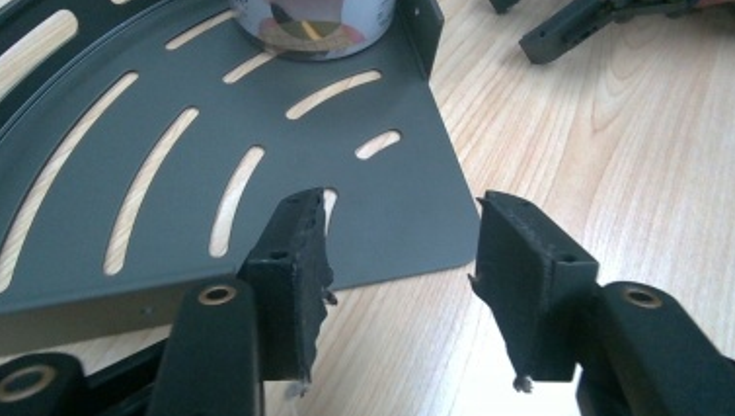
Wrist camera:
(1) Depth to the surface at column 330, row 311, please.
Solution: 0.16 m.
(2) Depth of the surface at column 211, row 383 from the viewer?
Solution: 0.05 m.
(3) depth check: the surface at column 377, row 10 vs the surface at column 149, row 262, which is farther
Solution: The surface at column 377, row 10.
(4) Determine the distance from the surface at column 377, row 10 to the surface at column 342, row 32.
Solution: 0.02 m.
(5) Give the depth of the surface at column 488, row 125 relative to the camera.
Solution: 0.21 m.
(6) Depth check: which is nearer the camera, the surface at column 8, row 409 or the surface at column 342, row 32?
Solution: The surface at column 8, row 409.
